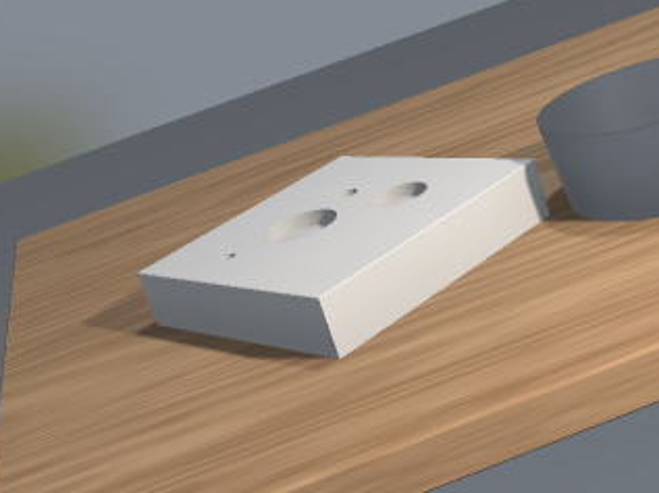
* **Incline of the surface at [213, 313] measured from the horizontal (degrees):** 90°
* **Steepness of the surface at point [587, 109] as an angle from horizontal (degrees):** 83°
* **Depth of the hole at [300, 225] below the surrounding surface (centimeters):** 1.0 centimetres
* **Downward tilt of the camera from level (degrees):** 19°
